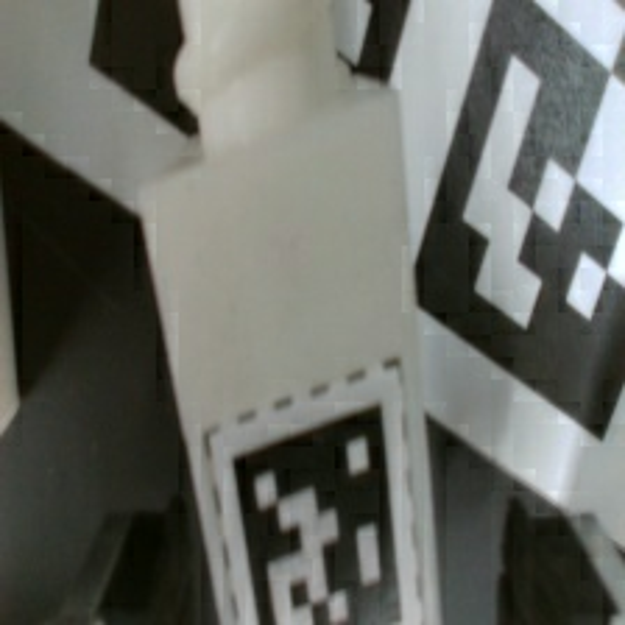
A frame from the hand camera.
What's the z-distance of the spot at (110, 246) from the camera in cm? Just the number.
8.0

The spot at (609, 330) from the spot at (576, 263), distance in cm? Just the number.
1.2

Point to the white leg. If it isn't there, say 'N/A'.
(280, 308)

